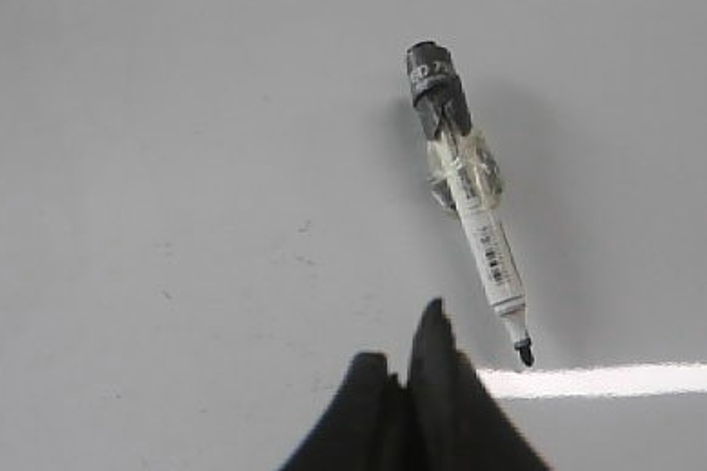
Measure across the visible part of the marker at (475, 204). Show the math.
True size ≈ 12.3 cm
Edges: (410, 49), (527, 325)
Apparent size = √((527 - 410)² + (325 - 49)²) = 300 px
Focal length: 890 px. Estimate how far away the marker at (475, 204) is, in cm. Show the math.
Depth = focal length · true size / apparent size = 890 · 12.3 / 300 = 36.5 cm
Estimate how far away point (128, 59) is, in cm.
39.9
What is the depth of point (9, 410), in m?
0.365
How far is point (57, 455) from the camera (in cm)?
36.0
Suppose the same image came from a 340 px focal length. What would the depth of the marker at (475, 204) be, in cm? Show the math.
Depth = focal length · true size / apparent size = 340 · 12.3 / 300 = 13.9 cm
